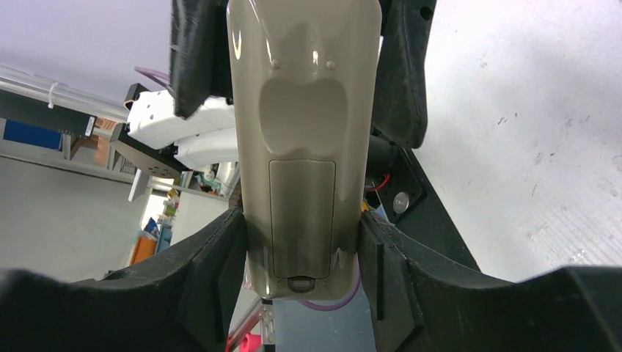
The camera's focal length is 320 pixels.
* **pixel (133,112) distance from lens:** 42 centimetres
* **depth at pixel (70,84):** 64 centimetres
* **range to the beige battery cover at (302,213):** 12 centimetres
* **pixel (420,104) distance from viewpoint:** 13 centimetres
* **pixel (243,65) distance from viewpoint:** 10 centimetres
* **closer one (pixel (419,130), pixel (106,74)):** pixel (419,130)
